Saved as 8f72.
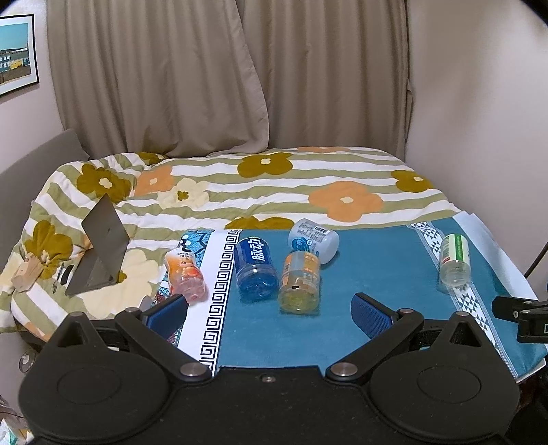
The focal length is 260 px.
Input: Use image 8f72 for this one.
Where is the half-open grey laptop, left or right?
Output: left
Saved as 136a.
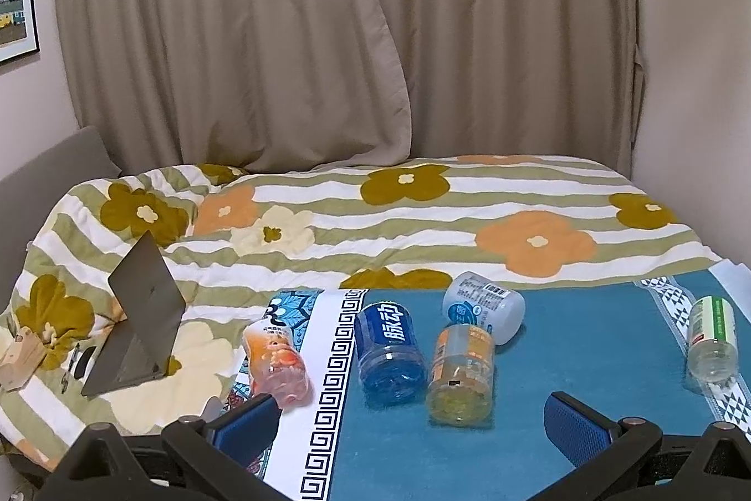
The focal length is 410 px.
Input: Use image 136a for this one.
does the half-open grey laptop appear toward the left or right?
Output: left
